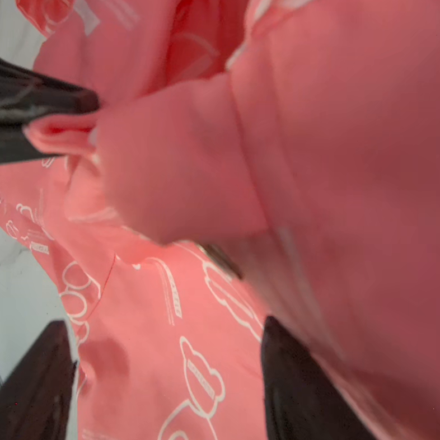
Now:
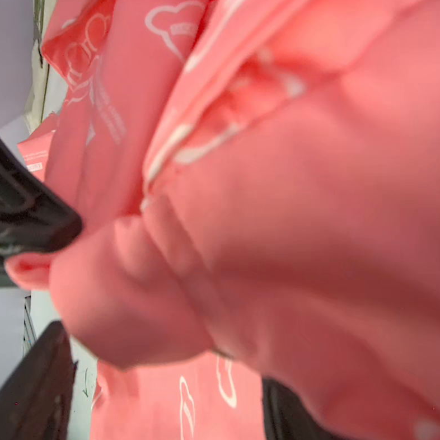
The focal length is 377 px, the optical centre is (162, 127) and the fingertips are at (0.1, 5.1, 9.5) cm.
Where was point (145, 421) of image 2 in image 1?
[141, 394]
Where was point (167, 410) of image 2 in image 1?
[168, 374]
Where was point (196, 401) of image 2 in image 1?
[204, 349]
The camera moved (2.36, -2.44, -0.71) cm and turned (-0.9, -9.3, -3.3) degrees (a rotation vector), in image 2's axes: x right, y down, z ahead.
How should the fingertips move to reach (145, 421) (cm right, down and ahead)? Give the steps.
Same point in image 1: (141, 394)
Lens distortion: small
Without the rotation = (141, 394) rotated by (0.9, 9.3, 3.3) degrees = (187, 386)
Disparity in x = 187 - 145 = 42 px
Pixels from centre = 187 - 162 = 25 px
Depth = (focal length × move right - pixels from centre × move ahead) / disparity = (377 × 2.36 - 25 × (-0.71)) / 42 = (889.72 - (-17.75)) / 42 = 907.47 / 42 = 21.6 cm
Right of the camera ≈ -1.0 cm
Down from the camera ≈ 15.7 cm
From the fingertips = (right, down, depth) - fingertips = (-1.0, 15.7, 21.6) - (0.1, 5.1, 9.5) = (-1.1, 10.6, 12.1) cm
If I closed now, would that point be between the fingertips? no
